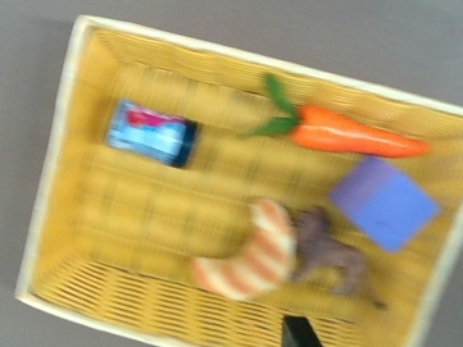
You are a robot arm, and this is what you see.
Are the gripper and the yellow basket seen at (121, 222) aligned to within 3.6 centimeters?
=> No.
left or right of the gripper, the striped croissant toy seen at (263, 265)?
=> Right.
Determine if the end effector, advanced 10 centimeters along its pointing direction, would still be short of the yellow basket seen at (121, 222).
=> Yes.
